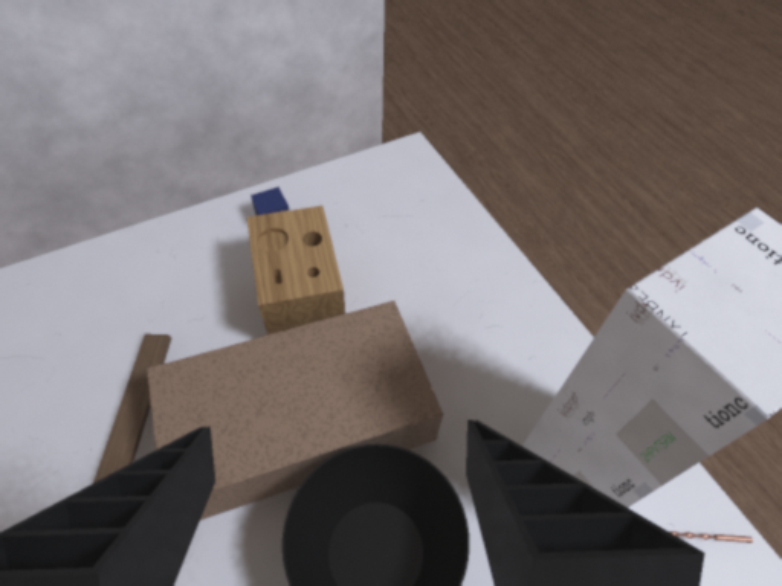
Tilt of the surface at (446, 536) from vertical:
25 deg
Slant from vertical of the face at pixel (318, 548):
33 deg
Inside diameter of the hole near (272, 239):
3cm
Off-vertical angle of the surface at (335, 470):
14 deg
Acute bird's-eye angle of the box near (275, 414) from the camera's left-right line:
19 deg
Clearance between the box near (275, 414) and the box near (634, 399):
6cm
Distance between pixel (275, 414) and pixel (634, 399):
24cm
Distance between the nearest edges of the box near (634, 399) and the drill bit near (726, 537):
3cm
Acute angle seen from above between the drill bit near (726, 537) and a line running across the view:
4 deg
